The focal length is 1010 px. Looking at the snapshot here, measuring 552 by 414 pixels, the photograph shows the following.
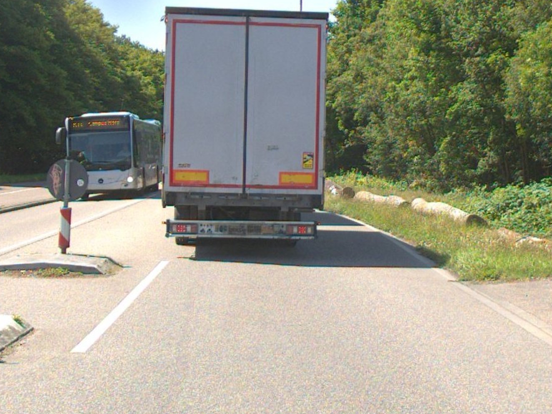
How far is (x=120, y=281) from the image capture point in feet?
42.5

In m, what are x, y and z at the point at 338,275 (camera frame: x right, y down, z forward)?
(0.87, 0.91, 14.05)

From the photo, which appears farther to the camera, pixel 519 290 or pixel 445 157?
pixel 445 157

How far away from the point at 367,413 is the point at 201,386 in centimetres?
131

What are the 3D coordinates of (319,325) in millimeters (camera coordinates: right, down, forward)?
(419, 1079, 9712)

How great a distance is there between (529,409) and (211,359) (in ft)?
8.43

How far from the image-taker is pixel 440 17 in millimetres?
37838

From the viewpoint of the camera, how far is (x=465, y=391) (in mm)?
7064

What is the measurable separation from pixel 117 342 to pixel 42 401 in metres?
2.09

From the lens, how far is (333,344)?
8774 mm

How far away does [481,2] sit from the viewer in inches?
1389

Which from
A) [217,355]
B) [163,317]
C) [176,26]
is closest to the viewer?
[217,355]

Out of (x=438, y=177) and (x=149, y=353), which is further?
(x=438, y=177)

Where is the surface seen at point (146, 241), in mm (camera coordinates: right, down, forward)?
(-2453, 611, 19183)

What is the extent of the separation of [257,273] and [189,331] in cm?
490

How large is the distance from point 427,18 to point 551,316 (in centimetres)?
2952

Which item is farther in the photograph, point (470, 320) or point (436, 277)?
point (436, 277)

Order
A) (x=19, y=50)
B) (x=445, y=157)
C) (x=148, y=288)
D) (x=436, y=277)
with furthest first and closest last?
(x=19, y=50), (x=445, y=157), (x=436, y=277), (x=148, y=288)

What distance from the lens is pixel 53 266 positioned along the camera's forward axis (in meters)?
13.5

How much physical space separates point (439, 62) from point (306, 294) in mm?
27872

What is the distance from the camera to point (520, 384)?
7272mm

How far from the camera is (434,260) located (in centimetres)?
1635

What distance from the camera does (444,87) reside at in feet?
145
